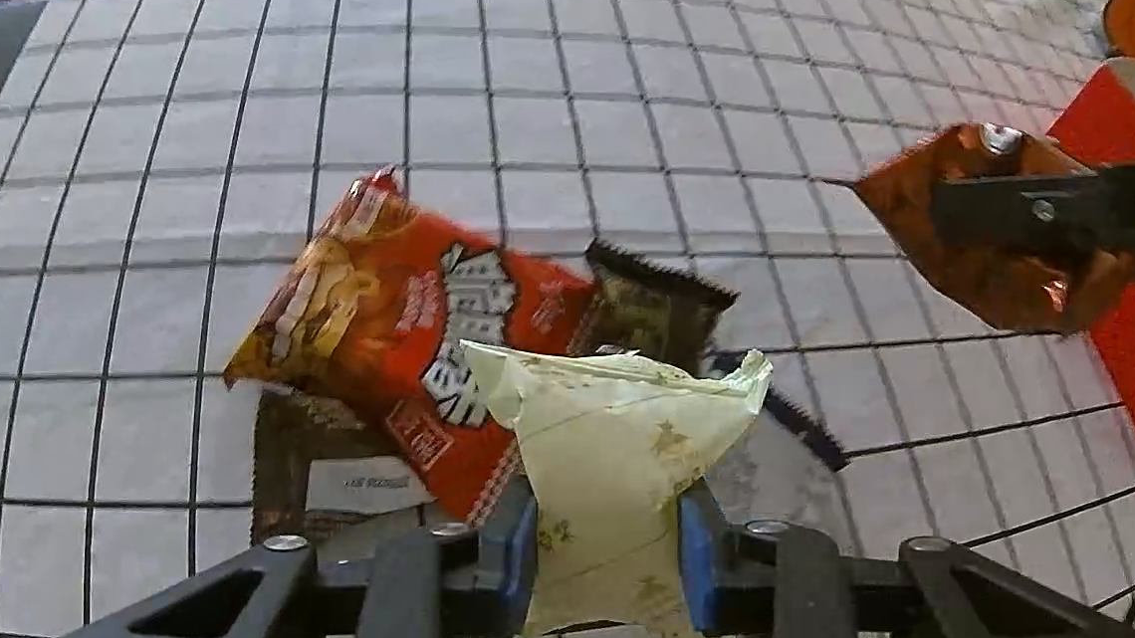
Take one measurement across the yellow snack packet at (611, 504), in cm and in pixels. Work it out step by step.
Real size: about 5.5 cm
Endpoints: (608, 620), (616, 354)
Size in pixels = sqrt((616 - 608)^2 + (620 - 354)^2) = 266 px
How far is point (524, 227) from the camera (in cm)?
29.9
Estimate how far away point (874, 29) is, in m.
0.460
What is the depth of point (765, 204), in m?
0.339
